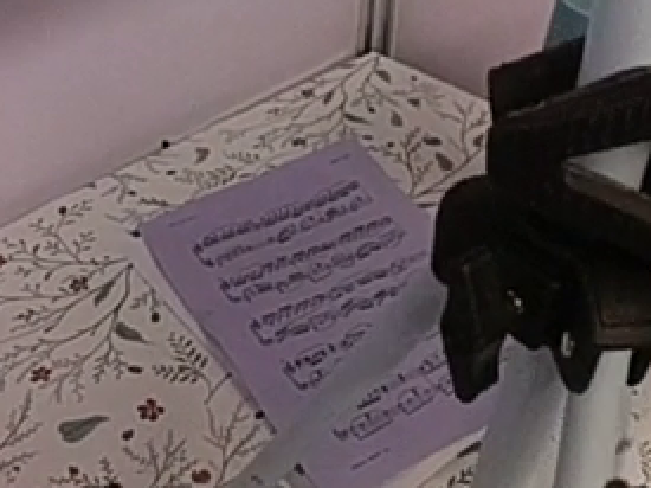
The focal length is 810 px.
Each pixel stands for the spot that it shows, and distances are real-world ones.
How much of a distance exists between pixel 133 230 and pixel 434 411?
0.281 metres

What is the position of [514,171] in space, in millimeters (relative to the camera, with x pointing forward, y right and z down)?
(155, 37, -14)

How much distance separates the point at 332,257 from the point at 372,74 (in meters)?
0.307

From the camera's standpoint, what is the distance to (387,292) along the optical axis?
59.1 cm

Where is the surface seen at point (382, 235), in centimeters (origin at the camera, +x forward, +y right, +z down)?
(63.8, 4.5, -0.7)

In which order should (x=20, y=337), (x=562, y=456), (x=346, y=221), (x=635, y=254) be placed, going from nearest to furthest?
(x=635, y=254)
(x=562, y=456)
(x=20, y=337)
(x=346, y=221)

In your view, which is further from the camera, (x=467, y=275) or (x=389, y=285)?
(x=389, y=285)

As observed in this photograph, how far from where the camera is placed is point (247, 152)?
73.2 cm

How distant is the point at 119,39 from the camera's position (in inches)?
25.74

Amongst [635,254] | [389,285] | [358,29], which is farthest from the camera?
[358,29]

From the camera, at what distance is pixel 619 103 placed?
0.139m

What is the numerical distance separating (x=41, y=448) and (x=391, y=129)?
455 millimetres

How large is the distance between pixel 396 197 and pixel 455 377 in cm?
50.4

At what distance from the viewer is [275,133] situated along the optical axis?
756 millimetres

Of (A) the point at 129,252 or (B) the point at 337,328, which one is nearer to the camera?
(B) the point at 337,328

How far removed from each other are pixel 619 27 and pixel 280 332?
439 millimetres

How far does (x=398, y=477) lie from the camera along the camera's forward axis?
1.539 feet

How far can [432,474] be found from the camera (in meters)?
0.473

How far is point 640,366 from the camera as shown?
16.3 centimetres

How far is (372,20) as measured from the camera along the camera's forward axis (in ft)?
2.988

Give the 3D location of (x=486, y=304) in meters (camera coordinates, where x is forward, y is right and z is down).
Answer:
(0.163, 0.033, 0.013)

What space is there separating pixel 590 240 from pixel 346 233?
48.0 cm

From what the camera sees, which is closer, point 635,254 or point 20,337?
point 635,254
